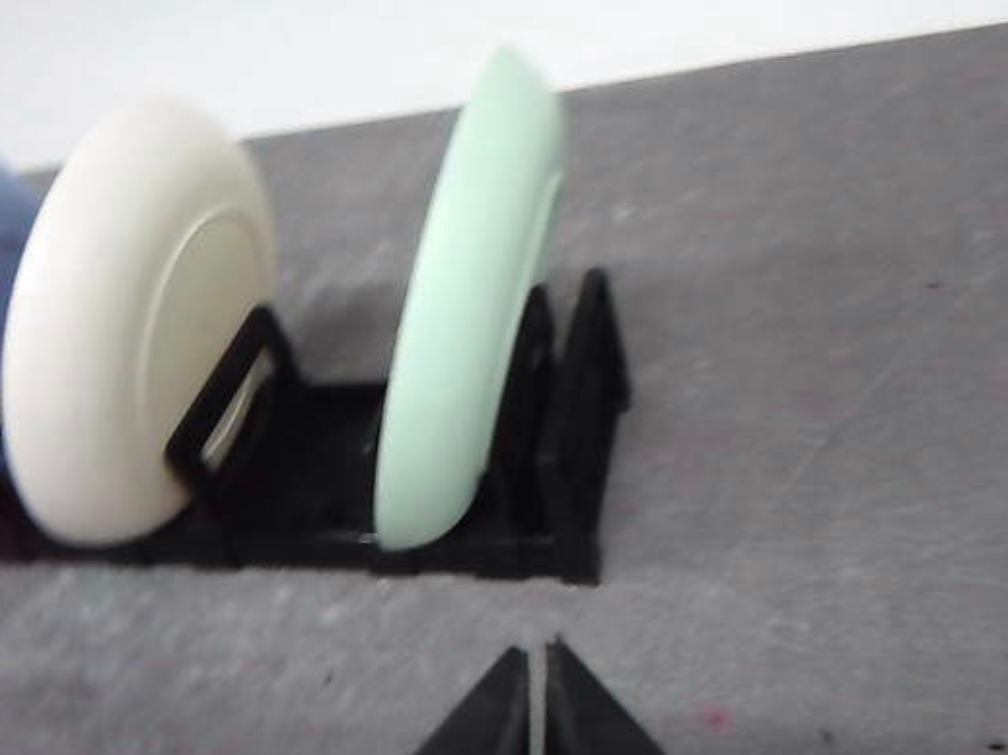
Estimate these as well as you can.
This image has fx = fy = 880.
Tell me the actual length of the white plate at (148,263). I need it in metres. 0.175 meters.
